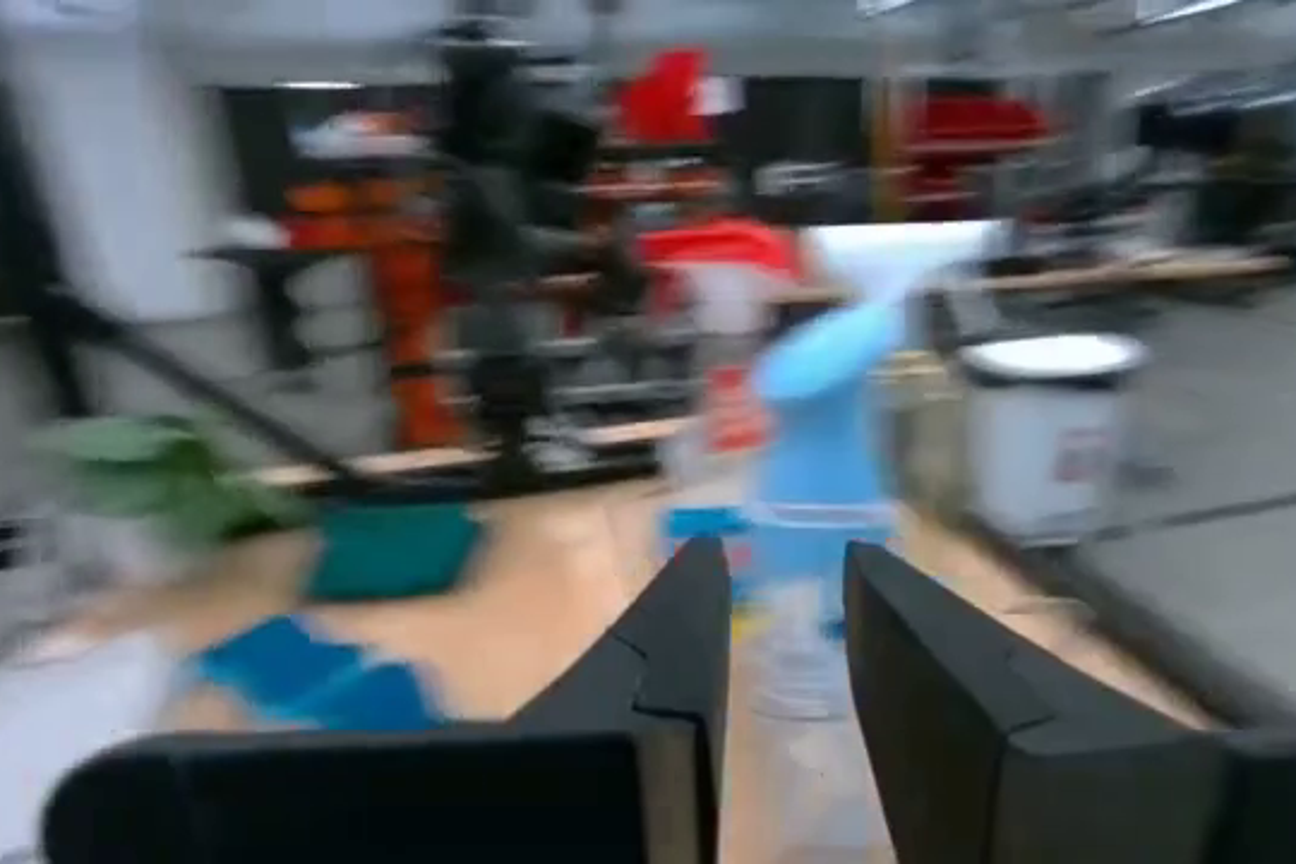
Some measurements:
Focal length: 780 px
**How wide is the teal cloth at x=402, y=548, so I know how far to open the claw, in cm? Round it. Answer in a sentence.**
The true width of the teal cloth at x=402, y=548 is 13 centimetres.

